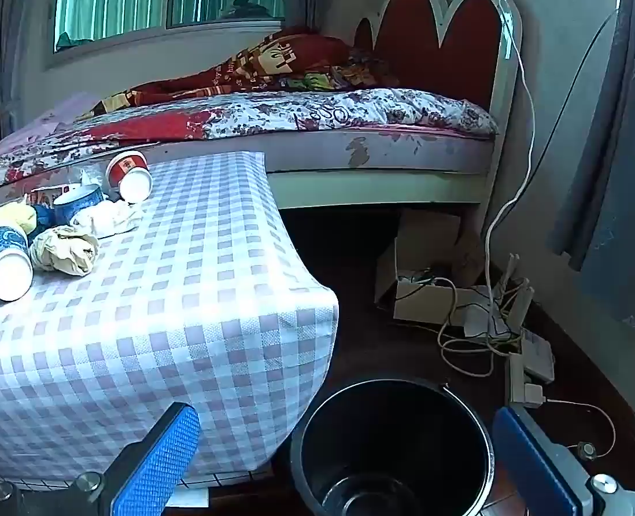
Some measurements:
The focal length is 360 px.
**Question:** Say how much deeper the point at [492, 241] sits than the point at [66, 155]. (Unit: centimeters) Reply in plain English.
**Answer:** 38.6 centimeters, approximately.

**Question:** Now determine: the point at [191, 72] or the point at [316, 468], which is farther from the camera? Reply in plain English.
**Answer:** I'd go with the point at [191, 72].

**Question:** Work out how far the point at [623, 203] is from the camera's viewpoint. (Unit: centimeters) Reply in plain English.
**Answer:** 44.1 centimeters or so.

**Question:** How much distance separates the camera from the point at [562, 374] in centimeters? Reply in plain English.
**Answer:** 72.0 centimeters or so.

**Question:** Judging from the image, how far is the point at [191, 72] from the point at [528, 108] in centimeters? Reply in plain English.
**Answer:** roughly 182.9 centimeters

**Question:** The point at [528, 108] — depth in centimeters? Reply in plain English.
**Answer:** The camera is 82.1 centimeters from the point at [528, 108].

